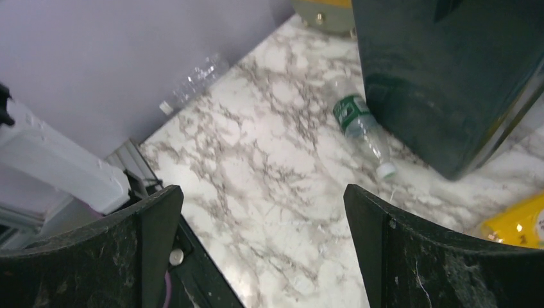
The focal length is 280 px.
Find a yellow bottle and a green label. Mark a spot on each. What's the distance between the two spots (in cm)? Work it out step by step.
Yellow bottle: pixel (514, 228), depth ≈ 35.0 cm
Green label: pixel (350, 108), depth ≈ 50.3 cm
Offset in the image plane ≈ 24.5 cm
Depth offset = 50.3 − 35.0 = 15.3 cm
Total distance = √(offset in the image plane² + depth offset²) = √(24.5² + 15.3²) = 28.9 cm
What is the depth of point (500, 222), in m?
0.364
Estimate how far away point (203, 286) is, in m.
0.483
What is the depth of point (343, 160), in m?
0.524
